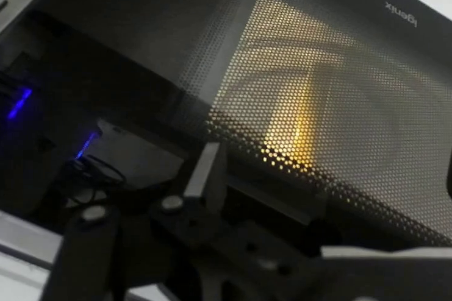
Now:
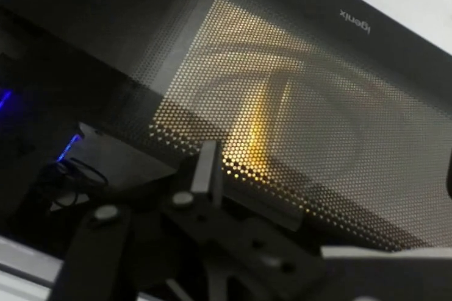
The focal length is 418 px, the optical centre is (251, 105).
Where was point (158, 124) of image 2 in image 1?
[214, 120]
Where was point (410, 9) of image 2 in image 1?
out of view
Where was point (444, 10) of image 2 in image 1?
out of view
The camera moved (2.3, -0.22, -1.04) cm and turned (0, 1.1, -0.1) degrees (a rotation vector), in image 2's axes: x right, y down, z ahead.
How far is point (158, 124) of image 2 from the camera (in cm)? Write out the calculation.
In image 1: (214, 120)
Lens distortion: small
Corrected for the turn = (214, 120) rotated by (0, -1.1, 0.1) degrees = (206, 120)
Parallax in x = 206 - 158 = 48 px
Pixels from centre = 206 - 251 = -45 px
Depth = (focal length · move right - pixels from centre · move ahead) / parallax = (418 · 2.3 - (-45) · (-1.04)) / 48 = (961.4 - 46.8) / 48 = 914.6 / 48 = 19.1 cm
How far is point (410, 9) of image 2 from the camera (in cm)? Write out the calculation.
In image 1: out of view, so can't triangulate
Depth by eye ≈ 31.9 cm
